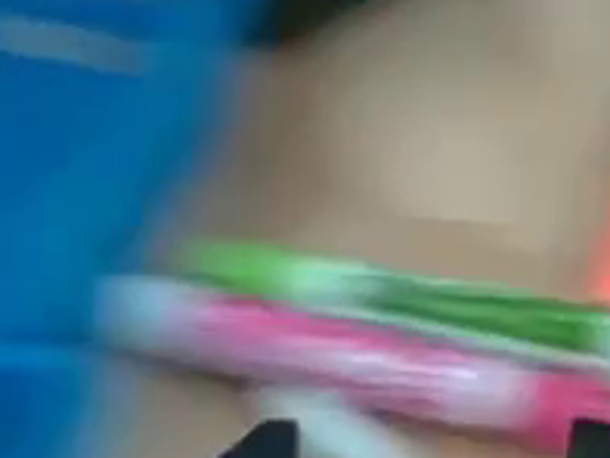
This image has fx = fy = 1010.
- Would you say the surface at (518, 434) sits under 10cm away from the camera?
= No.
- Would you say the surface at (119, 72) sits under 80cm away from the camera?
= Yes.
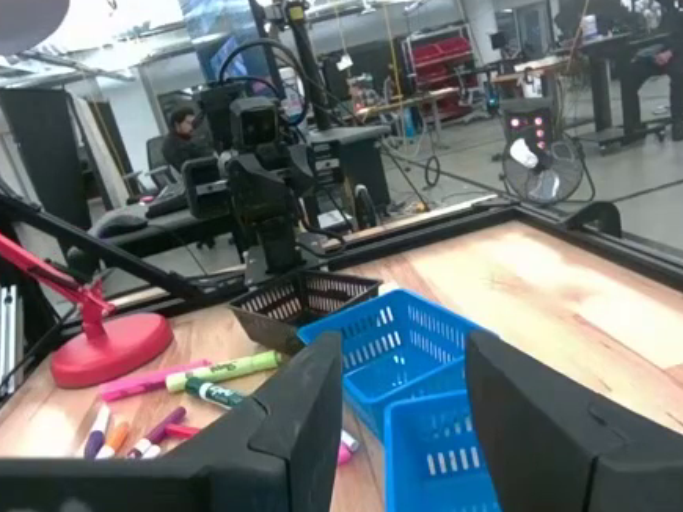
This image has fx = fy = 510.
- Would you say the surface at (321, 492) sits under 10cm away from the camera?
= Yes.
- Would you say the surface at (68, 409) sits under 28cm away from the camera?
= No.
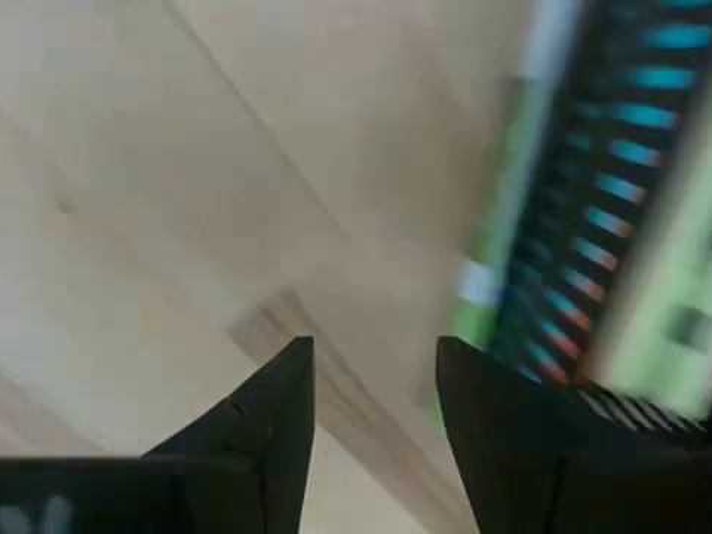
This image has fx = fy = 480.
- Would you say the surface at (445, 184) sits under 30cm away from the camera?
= Yes.
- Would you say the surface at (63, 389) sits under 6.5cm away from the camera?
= No.
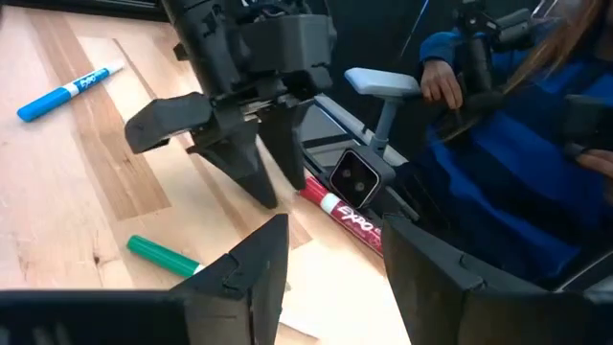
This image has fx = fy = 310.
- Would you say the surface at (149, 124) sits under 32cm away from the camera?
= Yes.
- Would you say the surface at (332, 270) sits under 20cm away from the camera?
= No.
